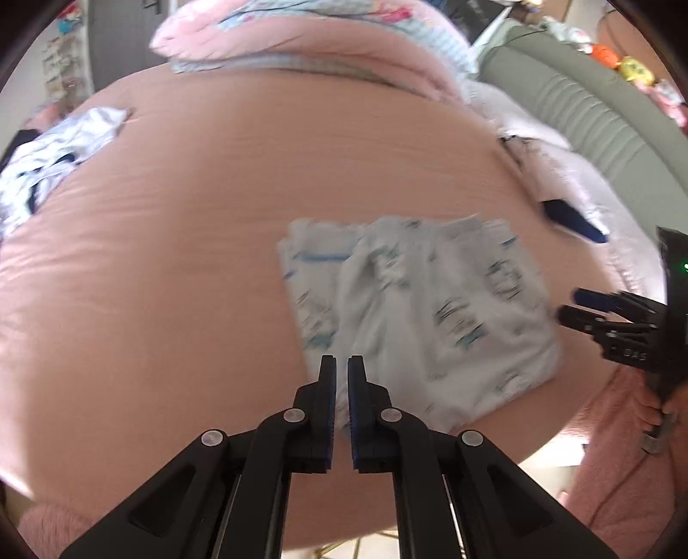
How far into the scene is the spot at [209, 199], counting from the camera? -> Roughly 23.7 cm
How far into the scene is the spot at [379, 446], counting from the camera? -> Roughly 6.8 cm
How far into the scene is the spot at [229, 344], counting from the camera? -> Roughly 16.8 cm
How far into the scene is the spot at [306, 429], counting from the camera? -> Roughly 7.4 cm
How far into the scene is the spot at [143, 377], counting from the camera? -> Roughly 14.2 cm
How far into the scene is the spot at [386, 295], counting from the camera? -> Roughly 16.8 cm
